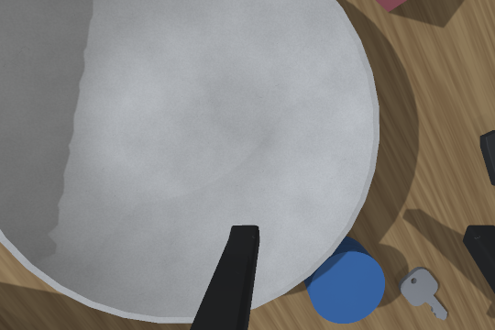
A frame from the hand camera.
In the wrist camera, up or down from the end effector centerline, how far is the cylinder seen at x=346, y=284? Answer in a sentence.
Nudge it 80 millimeters down.

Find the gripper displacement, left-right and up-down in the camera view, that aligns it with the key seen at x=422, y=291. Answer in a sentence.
The offset is 61 millimeters right and 109 millimeters down.

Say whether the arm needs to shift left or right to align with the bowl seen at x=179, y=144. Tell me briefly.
Left, no doubt.

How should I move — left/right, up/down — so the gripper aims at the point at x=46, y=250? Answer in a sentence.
Move the gripper 131 millimeters left and 40 millimeters down.

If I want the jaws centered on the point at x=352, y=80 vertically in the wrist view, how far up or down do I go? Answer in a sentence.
It's 23 millimeters up.

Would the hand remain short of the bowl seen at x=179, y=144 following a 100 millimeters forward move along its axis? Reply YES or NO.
NO

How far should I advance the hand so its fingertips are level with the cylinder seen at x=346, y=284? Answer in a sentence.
The cylinder seen at x=346, y=284 is 49 millimeters ahead.

